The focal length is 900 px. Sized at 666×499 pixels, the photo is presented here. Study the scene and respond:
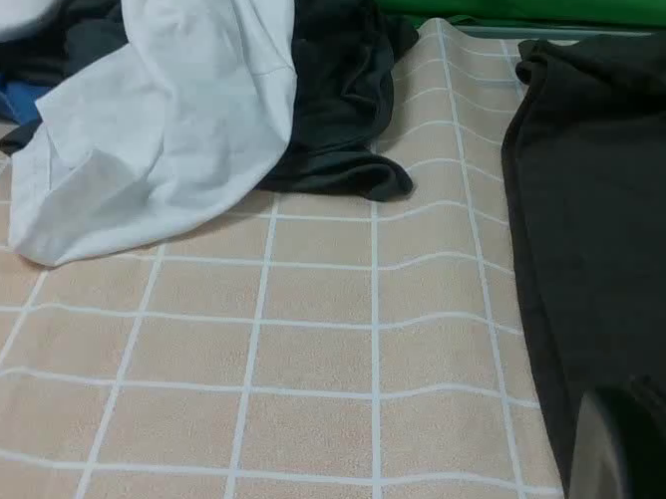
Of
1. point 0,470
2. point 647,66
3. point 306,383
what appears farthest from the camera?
point 647,66

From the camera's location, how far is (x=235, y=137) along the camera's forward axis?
429mm

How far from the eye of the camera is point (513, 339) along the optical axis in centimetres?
35.6

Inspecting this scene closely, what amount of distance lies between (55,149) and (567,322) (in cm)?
24.3

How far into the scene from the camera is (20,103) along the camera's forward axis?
48.5cm

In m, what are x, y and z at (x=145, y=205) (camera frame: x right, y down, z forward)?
(-0.086, -0.020, 0.410)

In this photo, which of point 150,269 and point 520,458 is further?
point 150,269

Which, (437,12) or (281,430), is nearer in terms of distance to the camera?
(281,430)

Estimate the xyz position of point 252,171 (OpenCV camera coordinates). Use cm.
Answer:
(-3.8, -3.7, 42.8)

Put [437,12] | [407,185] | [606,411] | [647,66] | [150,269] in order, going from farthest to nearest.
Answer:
[437,12], [647,66], [407,185], [150,269], [606,411]

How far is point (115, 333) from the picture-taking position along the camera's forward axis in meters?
0.351

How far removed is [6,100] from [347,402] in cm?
27.7

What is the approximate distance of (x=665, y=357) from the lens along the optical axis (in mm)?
349

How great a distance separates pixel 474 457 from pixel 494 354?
2.10 inches

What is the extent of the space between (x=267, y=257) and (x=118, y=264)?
0.065 metres

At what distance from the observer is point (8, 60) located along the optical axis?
0.514 metres

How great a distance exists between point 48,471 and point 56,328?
0.073m

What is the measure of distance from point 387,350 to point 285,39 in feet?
0.655

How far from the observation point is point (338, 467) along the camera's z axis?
300 mm

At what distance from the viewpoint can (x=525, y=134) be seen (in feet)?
1.599

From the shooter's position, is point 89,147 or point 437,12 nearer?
point 89,147

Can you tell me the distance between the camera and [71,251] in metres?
0.390

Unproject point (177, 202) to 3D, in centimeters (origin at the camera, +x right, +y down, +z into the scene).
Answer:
(-7.2, -2.2, 41.3)
